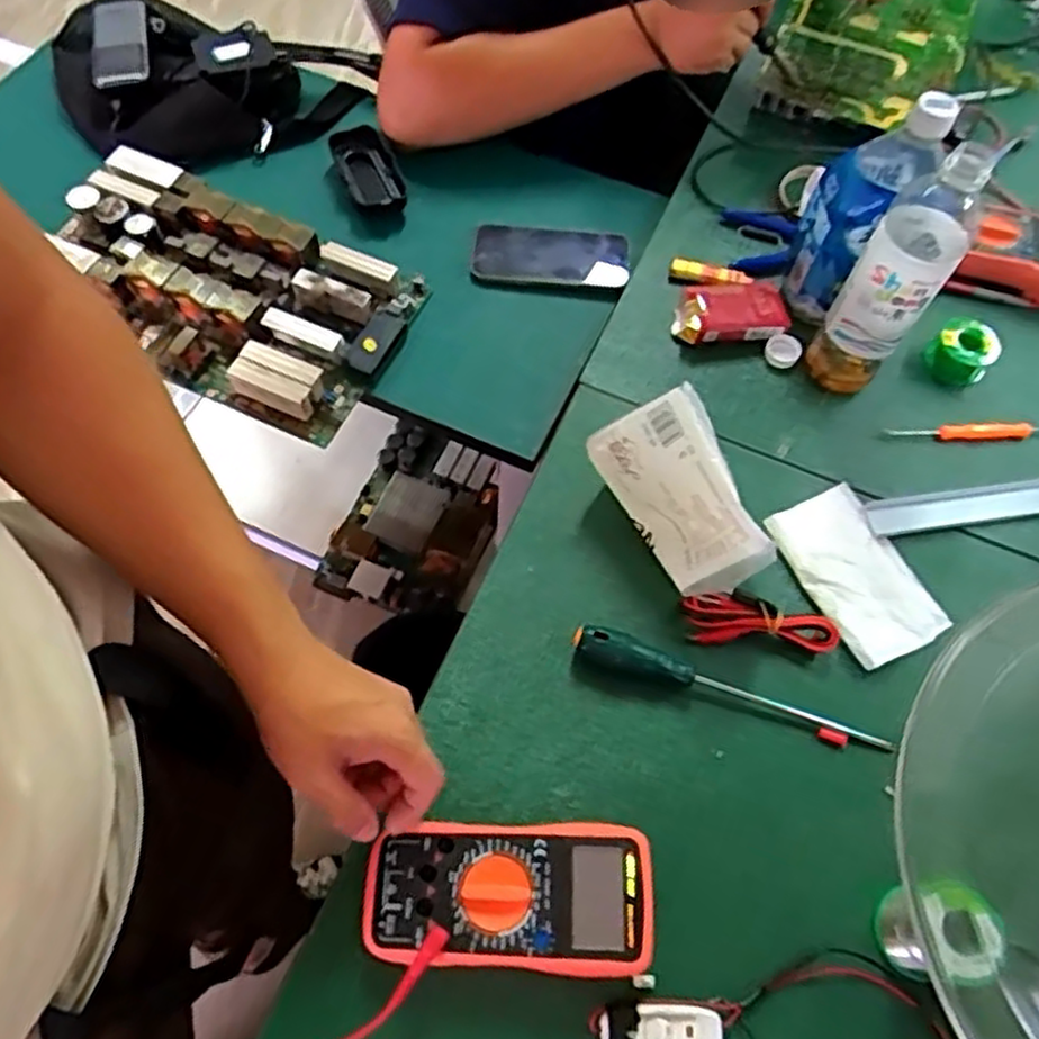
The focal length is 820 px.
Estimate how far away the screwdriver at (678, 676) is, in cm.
58.1
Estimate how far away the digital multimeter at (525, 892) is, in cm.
51.4
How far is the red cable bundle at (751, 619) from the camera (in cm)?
60.8
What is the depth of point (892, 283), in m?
0.610
